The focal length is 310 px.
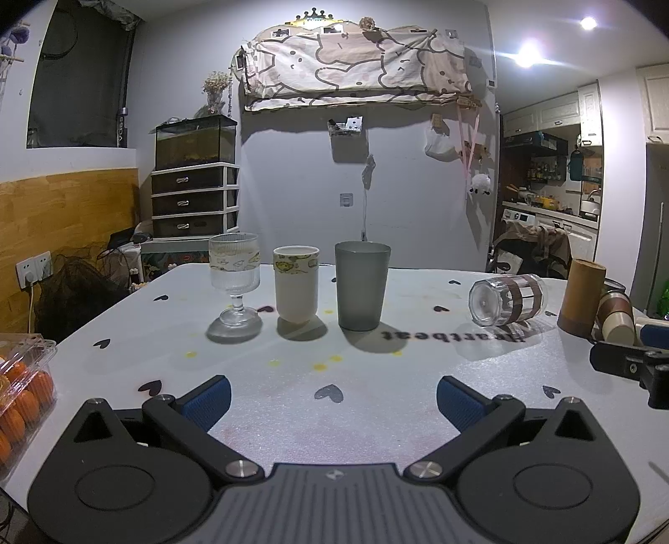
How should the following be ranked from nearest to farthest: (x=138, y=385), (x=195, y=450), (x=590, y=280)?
(x=195, y=450), (x=138, y=385), (x=590, y=280)

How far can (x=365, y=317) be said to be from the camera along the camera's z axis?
418 mm

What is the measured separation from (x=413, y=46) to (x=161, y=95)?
3.758ft

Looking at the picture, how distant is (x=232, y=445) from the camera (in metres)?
0.225

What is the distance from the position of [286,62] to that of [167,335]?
1.193 meters

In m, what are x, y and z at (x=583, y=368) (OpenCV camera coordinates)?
(0.335, 0.084, 0.313)

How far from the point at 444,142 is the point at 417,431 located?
1216 mm

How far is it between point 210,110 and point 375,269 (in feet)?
3.638

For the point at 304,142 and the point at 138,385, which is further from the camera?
the point at 304,142

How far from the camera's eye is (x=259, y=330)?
414 millimetres

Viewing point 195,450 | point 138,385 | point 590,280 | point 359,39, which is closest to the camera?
point 195,450

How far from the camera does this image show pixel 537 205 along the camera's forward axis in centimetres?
231.5

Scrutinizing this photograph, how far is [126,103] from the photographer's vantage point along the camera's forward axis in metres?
1.049

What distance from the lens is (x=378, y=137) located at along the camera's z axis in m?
1.120

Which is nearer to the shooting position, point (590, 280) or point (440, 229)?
point (590, 280)

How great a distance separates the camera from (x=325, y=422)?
0.259 meters

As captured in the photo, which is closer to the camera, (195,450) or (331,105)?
(195,450)

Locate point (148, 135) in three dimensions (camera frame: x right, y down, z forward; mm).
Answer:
(-873, -802, 1119)

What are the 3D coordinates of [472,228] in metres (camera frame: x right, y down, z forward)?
(0.601, -0.333, 1.231)

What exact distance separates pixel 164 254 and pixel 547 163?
3.487m

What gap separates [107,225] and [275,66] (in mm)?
964

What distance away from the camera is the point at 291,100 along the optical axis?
40.95 inches

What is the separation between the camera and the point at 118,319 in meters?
0.426
